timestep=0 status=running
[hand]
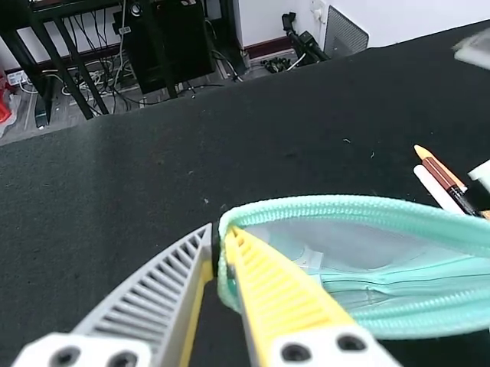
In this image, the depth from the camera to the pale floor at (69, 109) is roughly 68 in.
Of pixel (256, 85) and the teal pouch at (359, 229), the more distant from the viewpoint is pixel (256, 85).
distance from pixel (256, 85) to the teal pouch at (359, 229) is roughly 10 in
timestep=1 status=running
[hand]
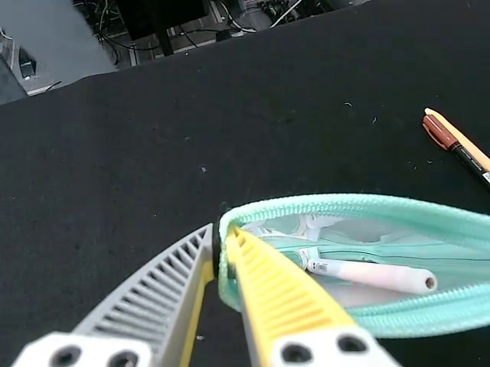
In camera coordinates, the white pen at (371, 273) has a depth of 7 in.
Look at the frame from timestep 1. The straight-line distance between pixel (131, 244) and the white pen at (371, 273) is 7 in.
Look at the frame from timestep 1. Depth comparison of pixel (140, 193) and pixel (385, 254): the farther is pixel (140, 193).
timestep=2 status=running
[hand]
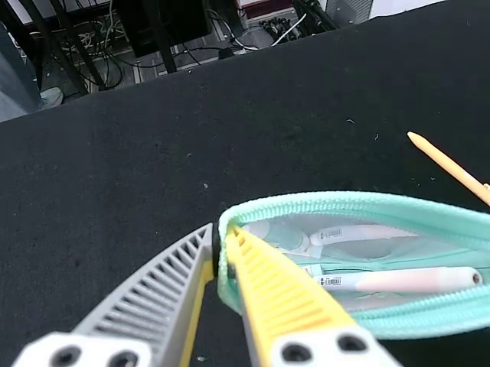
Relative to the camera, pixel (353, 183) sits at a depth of 14 in.
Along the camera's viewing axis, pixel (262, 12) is 66 in out.
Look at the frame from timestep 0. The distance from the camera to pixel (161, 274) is 4 in.
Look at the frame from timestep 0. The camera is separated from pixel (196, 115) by 14 in.
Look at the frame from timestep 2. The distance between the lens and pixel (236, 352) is 11 in.
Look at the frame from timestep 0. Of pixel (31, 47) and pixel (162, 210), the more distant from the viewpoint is pixel (31, 47).
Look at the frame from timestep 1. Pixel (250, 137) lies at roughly 12 in from the camera.
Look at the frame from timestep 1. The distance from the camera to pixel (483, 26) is 12 in.
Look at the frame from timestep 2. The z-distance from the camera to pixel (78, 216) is 14 in.
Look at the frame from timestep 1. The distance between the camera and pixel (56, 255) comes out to 11 in.
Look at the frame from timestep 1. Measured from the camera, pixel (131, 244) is 11 in away.
